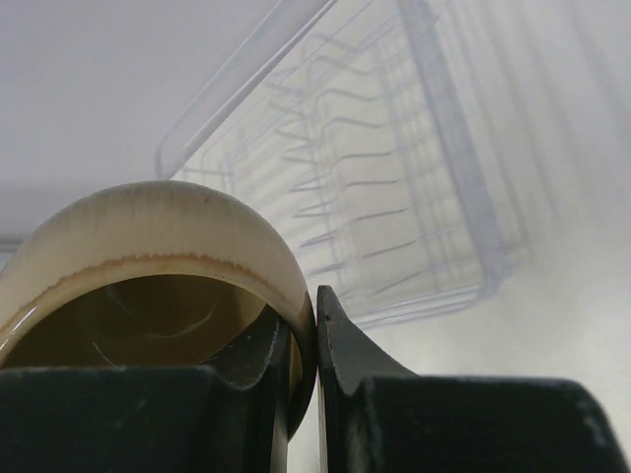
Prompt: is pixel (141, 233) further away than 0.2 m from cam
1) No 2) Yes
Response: 1

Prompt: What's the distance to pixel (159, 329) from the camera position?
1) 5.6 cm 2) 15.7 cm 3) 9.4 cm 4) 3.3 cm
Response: 2

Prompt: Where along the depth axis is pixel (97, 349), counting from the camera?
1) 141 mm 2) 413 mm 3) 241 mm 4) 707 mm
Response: 1

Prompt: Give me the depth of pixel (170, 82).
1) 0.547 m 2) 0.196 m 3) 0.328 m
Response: 1

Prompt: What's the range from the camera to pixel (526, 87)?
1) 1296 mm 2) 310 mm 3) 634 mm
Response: 2

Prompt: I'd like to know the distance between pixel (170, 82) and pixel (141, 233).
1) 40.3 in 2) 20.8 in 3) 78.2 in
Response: 2

